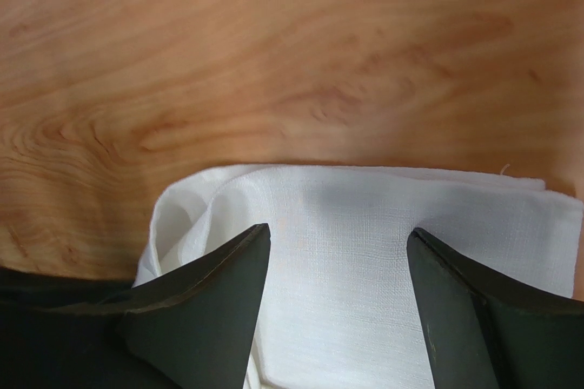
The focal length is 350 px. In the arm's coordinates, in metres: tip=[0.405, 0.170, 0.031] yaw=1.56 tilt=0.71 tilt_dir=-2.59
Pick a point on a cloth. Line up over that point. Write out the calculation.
Cloth: at (339, 341)
Spot straight below the gripper: (352, 222)
Gap right in the picture ≈ -0.009 m
Gap up in the picture ≈ -0.073 m
Picture right, in the arm's axes = (cos(yaw), sin(yaw)) = (cos(1.56), sin(1.56)) = (0.011, 1.000)
Picture up, in the arm's axes = (-sin(yaw), cos(yaw)) = (-1.000, 0.011)
Move = gap right × picture right + gap up × picture up = -0.009 × (0.011, 1.000) + (-0.073) × (-1.000, 0.011) = (0.073, -0.010) m
Target = tip + move = (0.405, 0.170) + (0.073, -0.010) = (0.478, 0.160) m
Length of the move = √(0.073² + (-0.010)²) = 0.074 m
Lined up before the move (within 0.02 m)? 0.074 ≥ 0.02, so no
